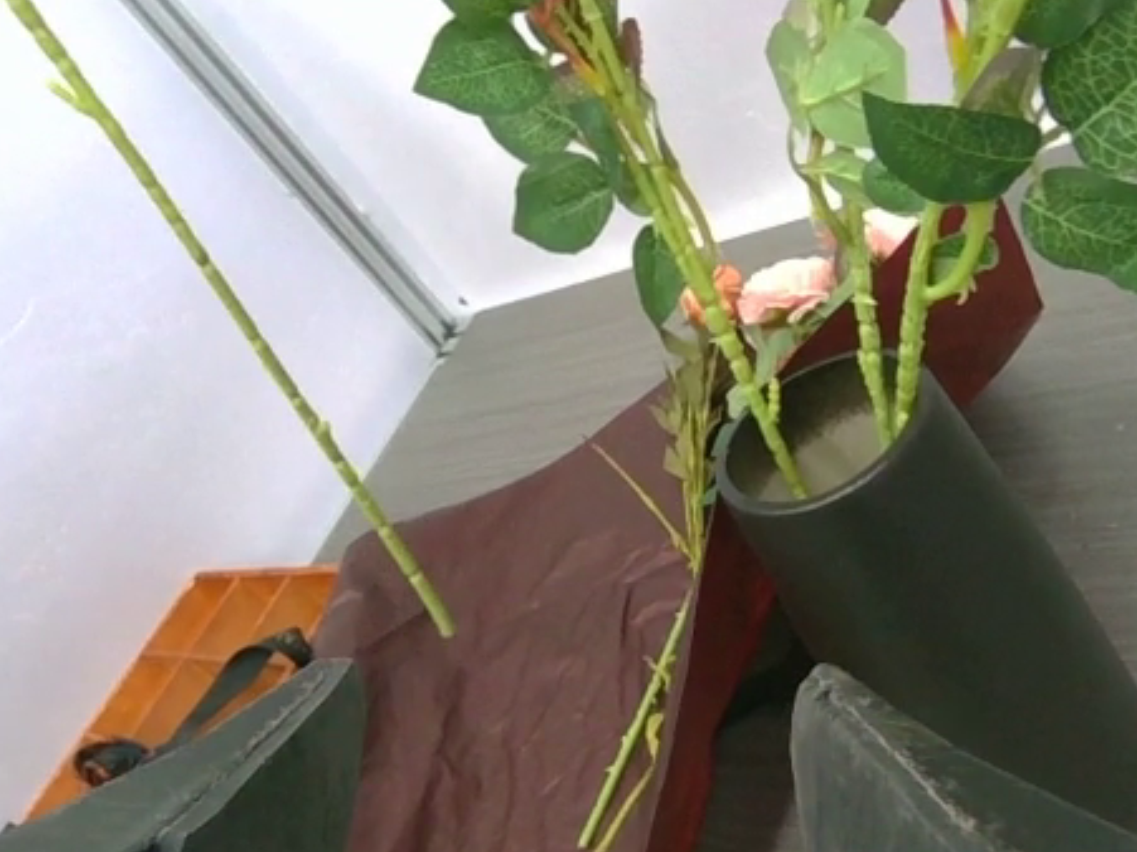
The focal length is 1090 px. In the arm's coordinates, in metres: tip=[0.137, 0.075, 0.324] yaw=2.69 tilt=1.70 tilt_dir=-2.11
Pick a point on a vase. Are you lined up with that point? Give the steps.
Vase: pixel (929, 593)
Going straight down, the gripper lands: below the image
Offset right in the image: about 0.023 m
Offset up in the image: about 0.133 m
Image right, in the arm's axes = (cos(yaw), sin(yaw)) = (cos(2.69), sin(2.69)) = (-0.900, 0.436)
Image up, in the arm's axes = (-sin(yaw), cos(yaw)) = (-0.436, -0.900)
Move = offset right * image right + offset up * image up = 0.023 * (-0.900, 0.436) + 0.133 * (-0.436, -0.900) = (-0.079, -0.110) m
New position = tip + move = (0.137, 0.075) + (-0.079, -0.110) = (0.058, -0.035) m
Length of the move = sqrt((-0.079)^2 + (-0.110)^2) = 0.135 m
Lined up (within 0.02 m)? 0.135 >= 0.02, so no
